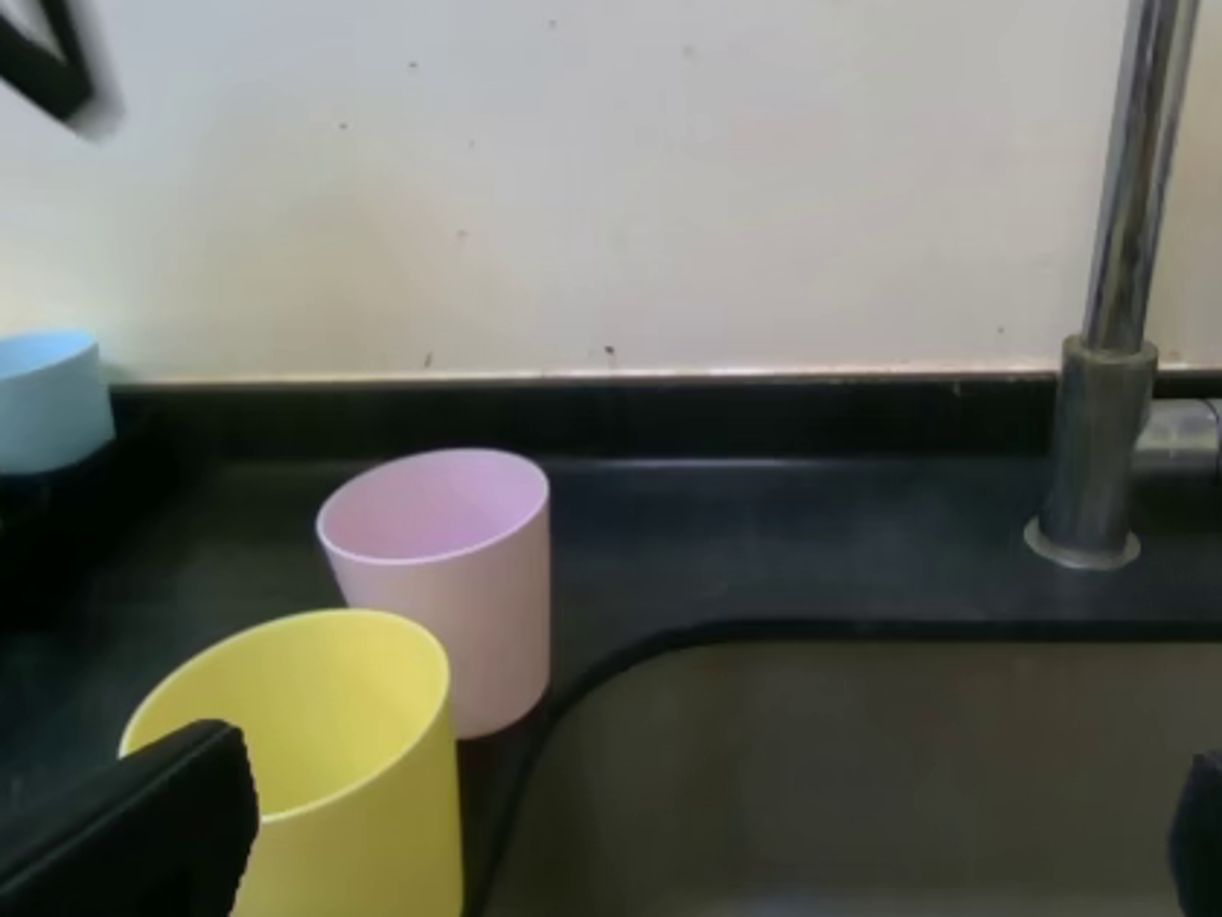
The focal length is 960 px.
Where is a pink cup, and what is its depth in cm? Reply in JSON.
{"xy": [432, 522], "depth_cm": 34.7}
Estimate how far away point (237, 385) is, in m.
0.509
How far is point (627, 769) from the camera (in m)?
0.348
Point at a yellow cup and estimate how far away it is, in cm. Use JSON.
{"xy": [330, 679], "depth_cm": 26.4}
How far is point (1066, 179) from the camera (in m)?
0.446
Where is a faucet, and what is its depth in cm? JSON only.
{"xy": [1124, 435], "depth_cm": 38.4}
